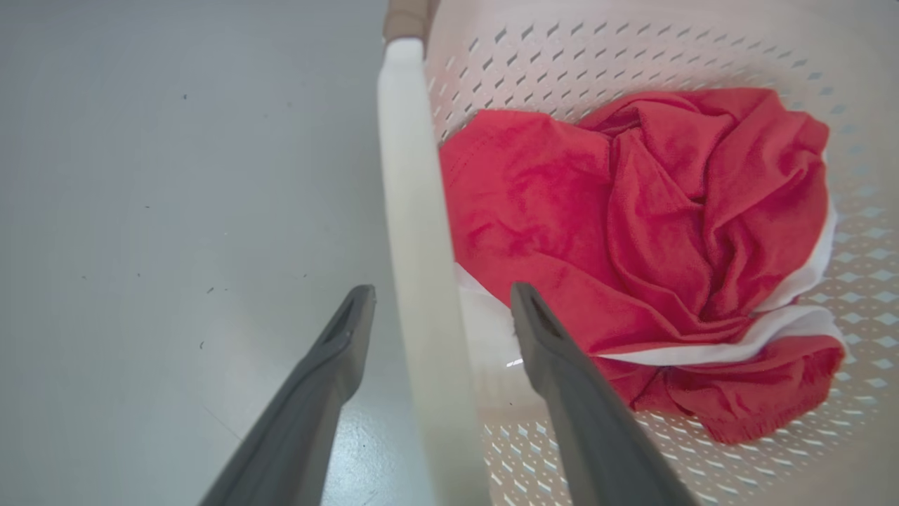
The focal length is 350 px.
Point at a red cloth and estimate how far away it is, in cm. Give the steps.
Position in the image: (647, 209)
Edges: (481, 282), (806, 259)
Size in the image = √((806 - 481)² + (282 - 259)²) = 326 px
True size ≈ 15.5 cm
Distance = focal length × true size / size in the image = 350 × 15.5 / 326 = 16.6 cm
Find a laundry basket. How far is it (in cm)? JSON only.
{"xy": [548, 57], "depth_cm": 15.5}
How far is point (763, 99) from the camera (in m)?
0.17
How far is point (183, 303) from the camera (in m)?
0.23
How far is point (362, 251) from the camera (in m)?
0.24
